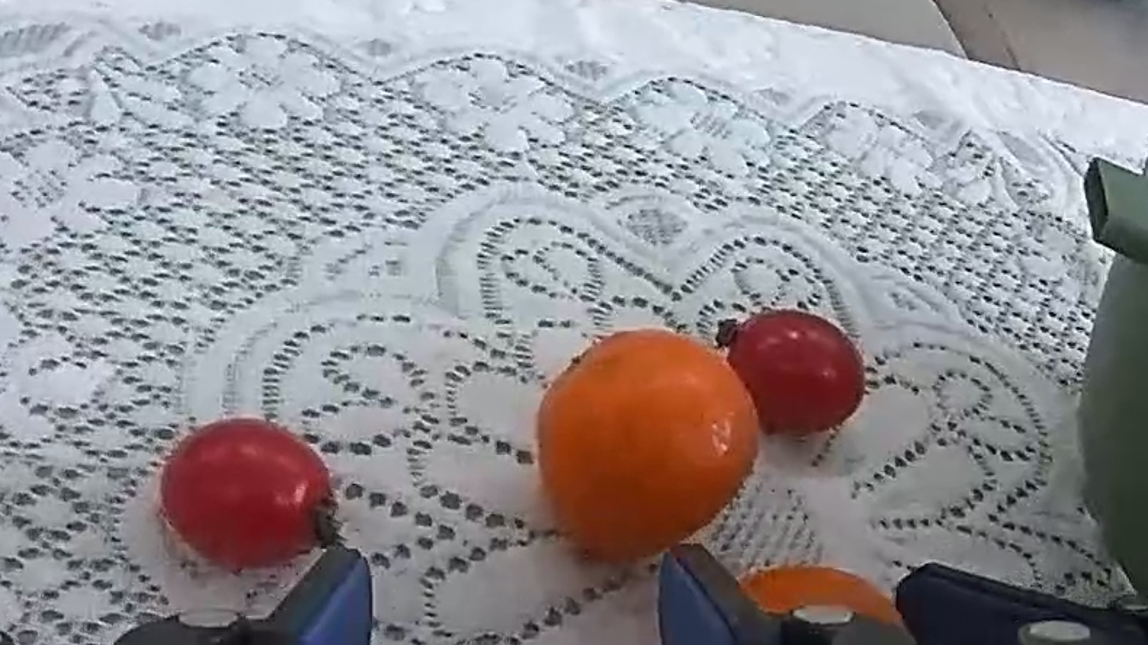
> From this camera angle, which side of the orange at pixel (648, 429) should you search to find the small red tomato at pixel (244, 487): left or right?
left
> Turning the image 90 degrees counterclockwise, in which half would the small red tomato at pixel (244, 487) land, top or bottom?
bottom
